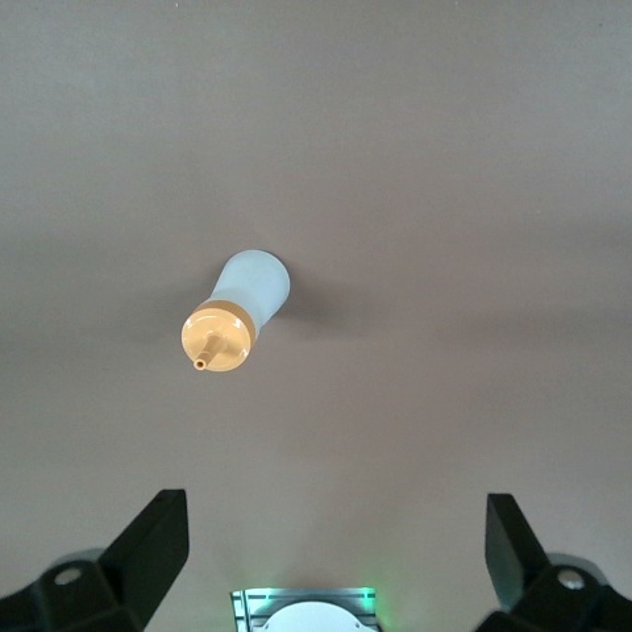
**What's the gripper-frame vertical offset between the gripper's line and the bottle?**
About 2.3 cm up.

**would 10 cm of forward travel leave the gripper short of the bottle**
yes

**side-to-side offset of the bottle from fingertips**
Around 10.3 cm left.

